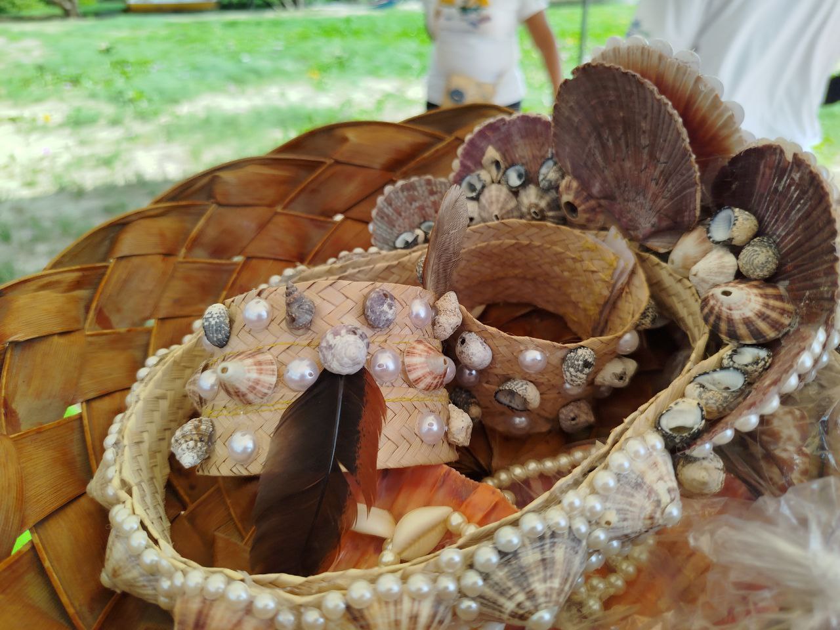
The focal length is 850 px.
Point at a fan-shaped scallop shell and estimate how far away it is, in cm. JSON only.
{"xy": [627, 153], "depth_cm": 36.5}
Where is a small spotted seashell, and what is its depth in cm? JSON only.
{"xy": [248, 377], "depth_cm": 31.9}
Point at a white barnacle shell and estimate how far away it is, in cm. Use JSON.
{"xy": [344, 350], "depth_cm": 31.2}
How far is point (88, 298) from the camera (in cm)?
39.7
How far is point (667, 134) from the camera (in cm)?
33.8
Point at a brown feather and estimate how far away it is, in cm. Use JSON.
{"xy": [317, 474], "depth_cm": 30.6}
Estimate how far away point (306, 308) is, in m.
0.32
